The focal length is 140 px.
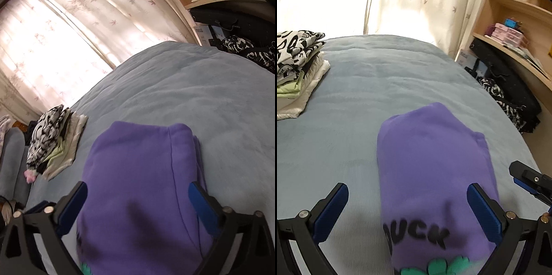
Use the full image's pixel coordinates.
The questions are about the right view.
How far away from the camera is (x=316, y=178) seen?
179 mm

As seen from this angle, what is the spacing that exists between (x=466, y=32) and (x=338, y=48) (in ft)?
3.489

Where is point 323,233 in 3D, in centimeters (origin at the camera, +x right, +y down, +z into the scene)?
(-5.3, 5.6, 5.6)

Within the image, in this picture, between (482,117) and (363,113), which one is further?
(482,117)

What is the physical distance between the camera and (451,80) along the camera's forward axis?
21.66 inches

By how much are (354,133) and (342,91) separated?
6.57 inches

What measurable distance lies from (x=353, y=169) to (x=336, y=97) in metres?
0.213

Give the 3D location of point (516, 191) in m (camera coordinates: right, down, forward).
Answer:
(0.253, 0.127, 0.262)

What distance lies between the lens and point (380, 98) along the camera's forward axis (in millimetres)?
352

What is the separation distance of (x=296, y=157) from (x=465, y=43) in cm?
141.3

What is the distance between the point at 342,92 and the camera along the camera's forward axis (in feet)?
1.090

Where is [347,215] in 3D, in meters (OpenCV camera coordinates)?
(-0.092, 0.109, 0.160)

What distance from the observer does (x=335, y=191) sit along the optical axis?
0.278ft

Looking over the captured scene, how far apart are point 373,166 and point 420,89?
301mm

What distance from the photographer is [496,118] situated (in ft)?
1.488

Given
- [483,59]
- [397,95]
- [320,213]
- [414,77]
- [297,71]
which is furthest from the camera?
[483,59]

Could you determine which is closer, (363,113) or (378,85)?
(363,113)

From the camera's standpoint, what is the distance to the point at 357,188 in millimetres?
191

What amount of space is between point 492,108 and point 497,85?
51.6 cm

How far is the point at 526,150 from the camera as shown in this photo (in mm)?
398

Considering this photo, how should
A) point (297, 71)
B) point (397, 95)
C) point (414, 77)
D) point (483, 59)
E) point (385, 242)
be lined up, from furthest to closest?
point (483, 59) > point (414, 77) > point (397, 95) > point (297, 71) > point (385, 242)

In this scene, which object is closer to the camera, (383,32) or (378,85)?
(378,85)

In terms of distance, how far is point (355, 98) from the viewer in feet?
1.084
